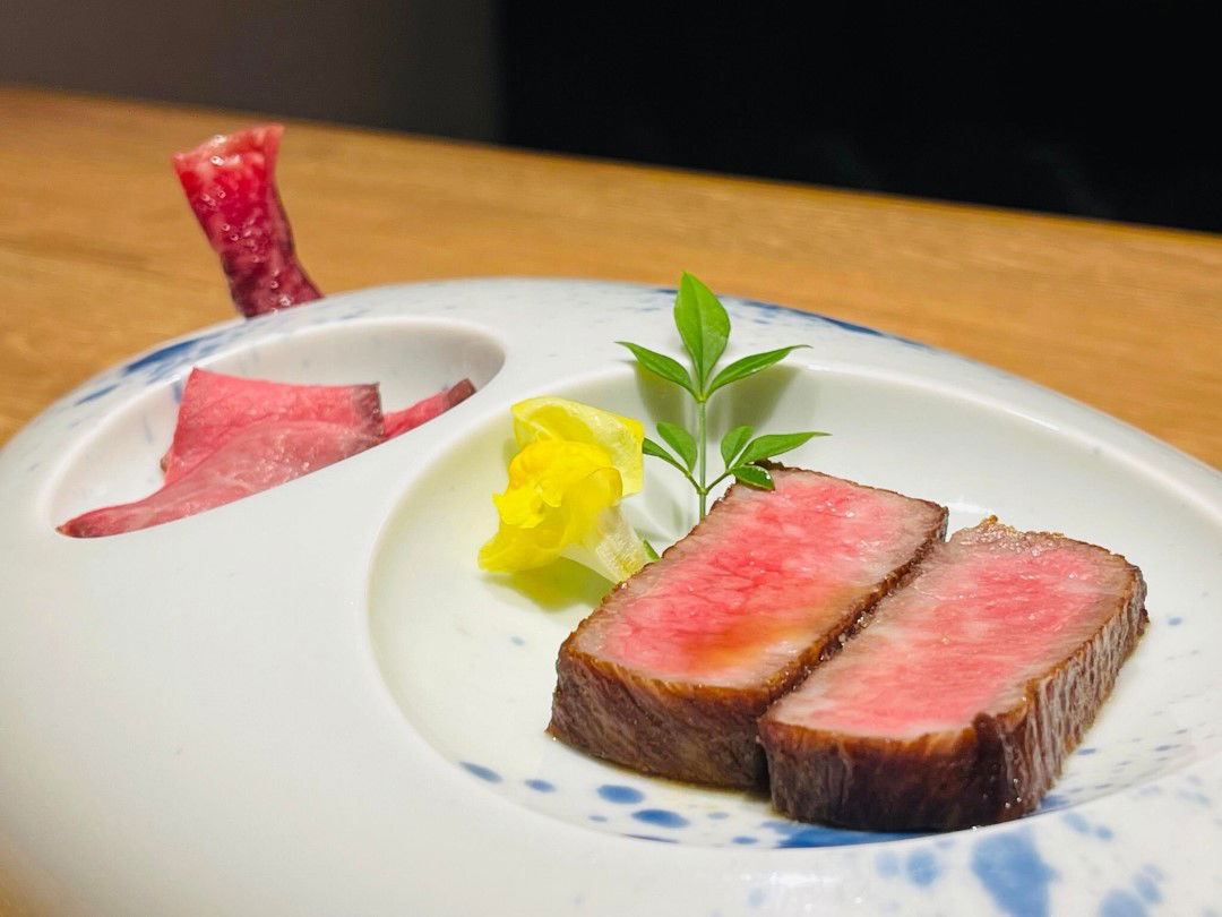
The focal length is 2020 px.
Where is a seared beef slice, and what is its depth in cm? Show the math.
Pixel: (732, 623)
Opposite edges: (578, 747), (897, 494)
Apparent size = sqrt((897 - 578)^2 + (747 - 494)^2) = 407 px
True size ≈ 5.9 cm
Distance from the camera = focal length * true size / apparent size = 2020 * 5.9 / 407 = 29.3 cm
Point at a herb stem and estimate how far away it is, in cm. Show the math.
Pixel: (702, 452)
Opposite edges: (700, 397), (703, 517)
Apparent size = sqrt((703 - 700)^2 + (517 - 397)^2) = 120 px
True size ≈ 2.0 cm
Distance from the camera = focal length * true size / apparent size = 2020 * 2.0 / 120 = 33.7 cm
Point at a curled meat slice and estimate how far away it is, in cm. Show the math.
Pixel: (247, 217)
Opposite edges: (217, 135), (276, 308)
Apparent size = sqrt((276 - 217)^2 + (308 - 135)^2) = 183 px
True size ≈ 3.5 cm
Distance from the camera = focal length * true size / apparent size = 2020 * 3.5 / 183 = 38.6 cm
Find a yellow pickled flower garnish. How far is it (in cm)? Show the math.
Pixel: (569, 490)
Opposite edges: (554, 559), (584, 405)
Apparent size = sqrt((584 - 554)^2 + (559 - 405)^2) = 157 px
True size ≈ 2.5 cm
Distance from the camera = focal length * true size / apparent size = 2020 * 2.5 / 157 = 32.2 cm
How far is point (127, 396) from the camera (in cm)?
36.6
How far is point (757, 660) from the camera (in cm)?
28.5
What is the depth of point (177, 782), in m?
0.27
